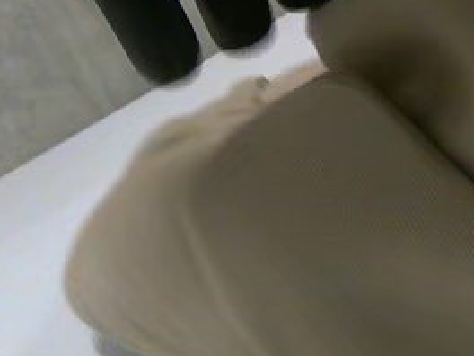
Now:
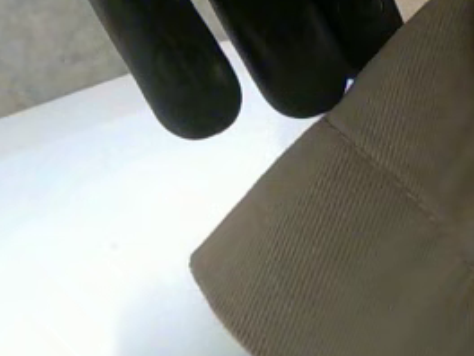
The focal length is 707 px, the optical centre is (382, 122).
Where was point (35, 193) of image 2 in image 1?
out of view
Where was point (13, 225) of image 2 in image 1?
out of view
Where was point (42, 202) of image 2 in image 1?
out of view
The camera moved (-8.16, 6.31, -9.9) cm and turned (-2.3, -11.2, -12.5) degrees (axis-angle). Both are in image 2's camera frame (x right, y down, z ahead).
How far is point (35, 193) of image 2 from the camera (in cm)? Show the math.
In image 1: out of view, so can't triangulate
Depth by eye ≈ 46.9 cm
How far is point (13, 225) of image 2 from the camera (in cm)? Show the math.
In image 1: out of view, so can't triangulate
Depth by eye ≈ 43.8 cm
